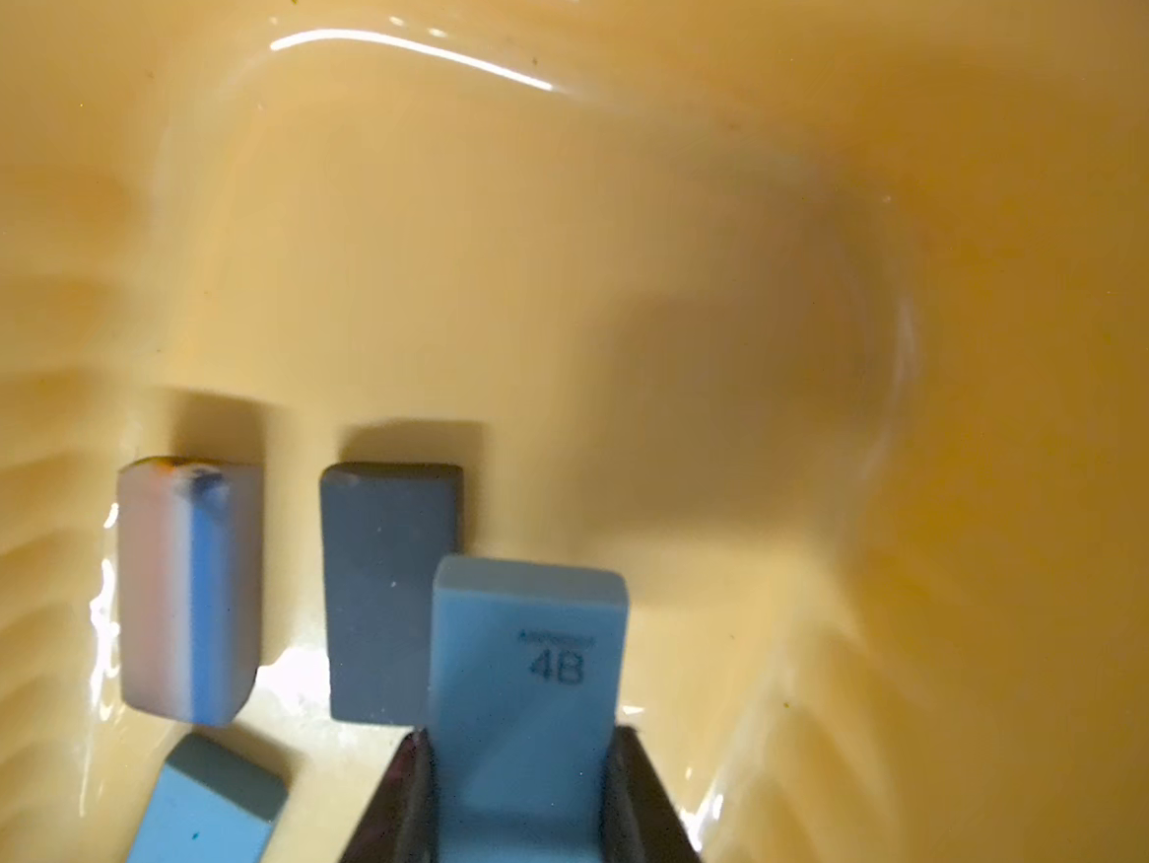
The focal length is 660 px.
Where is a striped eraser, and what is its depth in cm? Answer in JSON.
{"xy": [186, 506], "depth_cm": 11.4}
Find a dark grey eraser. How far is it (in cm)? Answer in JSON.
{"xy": [389, 506], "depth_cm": 11.5}
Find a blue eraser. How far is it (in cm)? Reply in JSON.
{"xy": [527, 625], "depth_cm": 7.8}
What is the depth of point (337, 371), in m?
0.12
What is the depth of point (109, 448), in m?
0.12
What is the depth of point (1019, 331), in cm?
9.2
